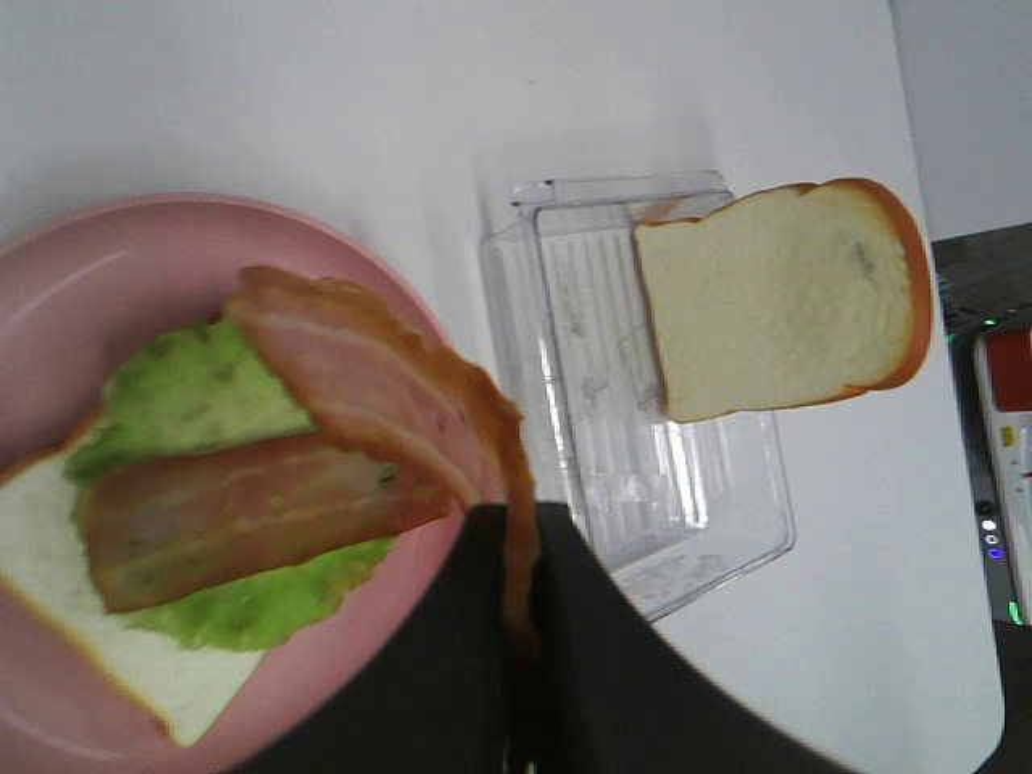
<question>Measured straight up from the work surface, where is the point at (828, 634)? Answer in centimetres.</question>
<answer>0.0 cm</answer>
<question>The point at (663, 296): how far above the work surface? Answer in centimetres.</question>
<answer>1.7 cm</answer>
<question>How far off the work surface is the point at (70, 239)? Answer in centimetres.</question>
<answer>2.3 cm</answer>
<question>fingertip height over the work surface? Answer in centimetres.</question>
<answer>20.8 cm</answer>
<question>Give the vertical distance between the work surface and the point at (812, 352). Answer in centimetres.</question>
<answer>9.1 cm</answer>
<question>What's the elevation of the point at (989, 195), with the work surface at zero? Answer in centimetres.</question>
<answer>4.2 cm</answer>
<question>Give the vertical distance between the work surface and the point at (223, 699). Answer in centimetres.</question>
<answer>2.6 cm</answer>
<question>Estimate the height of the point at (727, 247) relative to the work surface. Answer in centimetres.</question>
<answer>5.8 cm</answer>
